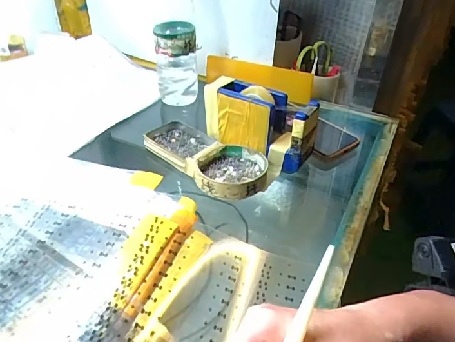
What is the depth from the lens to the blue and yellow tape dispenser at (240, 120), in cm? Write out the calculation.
Opposite edges: (204, 104), (284, 126)
True span across the view ≈ 10.6 cm
Apparent span = √((284 - 204)² + (126 - 104)²) = 83 px
Focal length ≈ 370 px
Distance = focal length · true span / apparent span = 370 · 10.6 / 83 = 47.3 cm
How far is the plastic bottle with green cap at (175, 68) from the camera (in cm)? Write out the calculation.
Opposite edges: (174, 20), (179, 106)
True span across the view ≈ 13.3 cm
Apparent span = √((179 - 174)² + (106 - 20)²) = 86 px
Distance = focal length · true span / apparent span = 370 · 13.3 / 86 = 57.2 cm
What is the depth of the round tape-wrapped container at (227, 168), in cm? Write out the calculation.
Opposite edges: (185, 171), (267, 171)
True span across the view ≈ 9.5 cm
Apparent span = 267 - 185 = 82 px
Distance = focal length · true span / apparent span = 370 · 9.5 / 82 = 42.9 cm
